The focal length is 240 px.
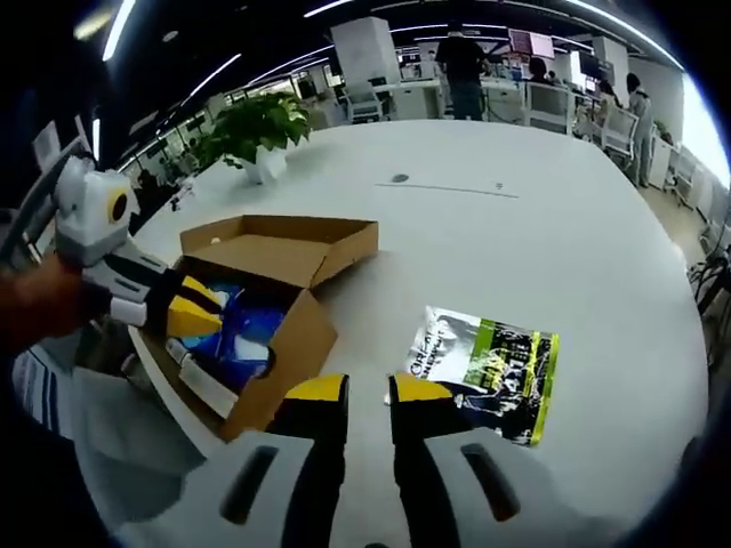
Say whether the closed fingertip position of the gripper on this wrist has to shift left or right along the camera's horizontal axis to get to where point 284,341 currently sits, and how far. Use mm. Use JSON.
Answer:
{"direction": "left", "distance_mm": 79}

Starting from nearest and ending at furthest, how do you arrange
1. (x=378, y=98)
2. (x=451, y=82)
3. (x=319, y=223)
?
(x=319, y=223)
(x=451, y=82)
(x=378, y=98)

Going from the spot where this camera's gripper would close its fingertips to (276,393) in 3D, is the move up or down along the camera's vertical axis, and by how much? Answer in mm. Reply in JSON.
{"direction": "down", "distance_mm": 52}

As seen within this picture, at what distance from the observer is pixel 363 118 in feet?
9.646

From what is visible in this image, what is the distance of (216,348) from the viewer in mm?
224

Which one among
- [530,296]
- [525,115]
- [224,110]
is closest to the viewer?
[530,296]

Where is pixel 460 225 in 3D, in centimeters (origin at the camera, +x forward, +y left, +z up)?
(35.2, -14.8, 7.0)

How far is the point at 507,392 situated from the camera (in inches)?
7.00

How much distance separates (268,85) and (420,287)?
719.8 centimetres

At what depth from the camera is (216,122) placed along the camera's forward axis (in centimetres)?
49.5

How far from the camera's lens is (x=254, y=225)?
1.426 feet

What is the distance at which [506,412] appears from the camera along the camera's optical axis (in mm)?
165

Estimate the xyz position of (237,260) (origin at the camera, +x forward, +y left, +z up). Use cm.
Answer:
(28.8, 17.2, 1.2)

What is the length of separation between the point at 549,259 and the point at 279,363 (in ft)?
1.157

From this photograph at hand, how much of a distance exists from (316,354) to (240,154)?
24.93 inches

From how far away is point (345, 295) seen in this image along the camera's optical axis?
31.0cm

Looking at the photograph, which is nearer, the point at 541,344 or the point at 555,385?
the point at 555,385

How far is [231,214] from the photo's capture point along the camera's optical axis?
609 millimetres

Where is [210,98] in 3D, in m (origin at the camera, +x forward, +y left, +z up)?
(4.288, 4.278, 4.718)

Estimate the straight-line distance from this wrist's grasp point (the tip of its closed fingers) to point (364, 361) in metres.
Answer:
0.122

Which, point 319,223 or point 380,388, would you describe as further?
point 319,223

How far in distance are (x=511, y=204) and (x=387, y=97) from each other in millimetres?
3266

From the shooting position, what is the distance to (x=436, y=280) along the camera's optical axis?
0.960 ft

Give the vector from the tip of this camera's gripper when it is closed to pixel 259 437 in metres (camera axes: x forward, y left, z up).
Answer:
(-0.075, 0.042, 0.006)

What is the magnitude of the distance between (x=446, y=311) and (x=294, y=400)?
0.704ft

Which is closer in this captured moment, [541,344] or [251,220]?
[541,344]

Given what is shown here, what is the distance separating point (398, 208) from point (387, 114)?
322.5cm
